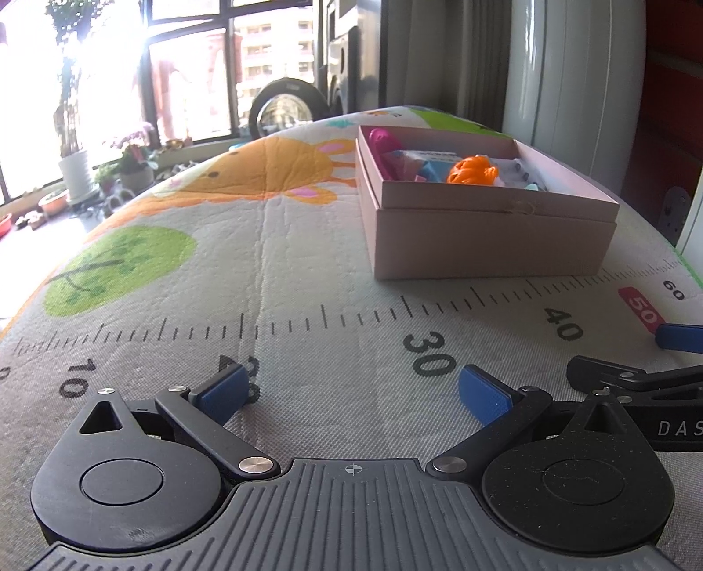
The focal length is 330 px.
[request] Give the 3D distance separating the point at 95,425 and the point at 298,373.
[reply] 10.3 cm.
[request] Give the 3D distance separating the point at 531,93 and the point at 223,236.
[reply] 65.1 cm.
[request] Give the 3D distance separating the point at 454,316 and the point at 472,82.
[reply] 71.9 cm.
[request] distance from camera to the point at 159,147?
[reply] 208.2 cm.
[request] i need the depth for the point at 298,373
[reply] 15.8 cm.
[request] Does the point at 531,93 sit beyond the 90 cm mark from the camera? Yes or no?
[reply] No.
